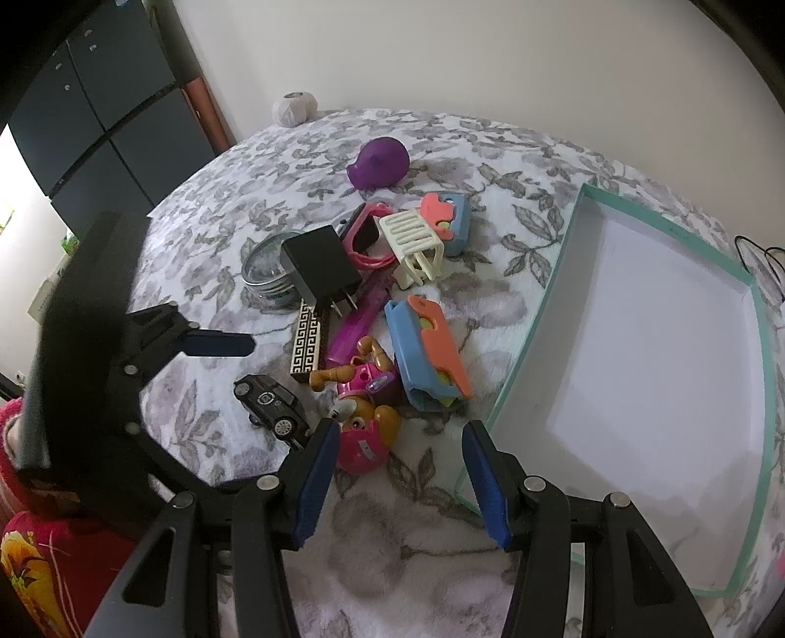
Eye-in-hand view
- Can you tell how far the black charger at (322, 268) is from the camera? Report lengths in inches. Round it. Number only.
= 8
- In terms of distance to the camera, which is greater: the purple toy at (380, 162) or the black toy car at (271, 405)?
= purple toy
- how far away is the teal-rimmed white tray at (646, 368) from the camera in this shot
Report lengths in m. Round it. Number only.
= 0.15
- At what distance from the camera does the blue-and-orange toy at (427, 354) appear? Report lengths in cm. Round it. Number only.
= 16
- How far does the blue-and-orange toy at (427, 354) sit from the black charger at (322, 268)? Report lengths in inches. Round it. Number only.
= 4
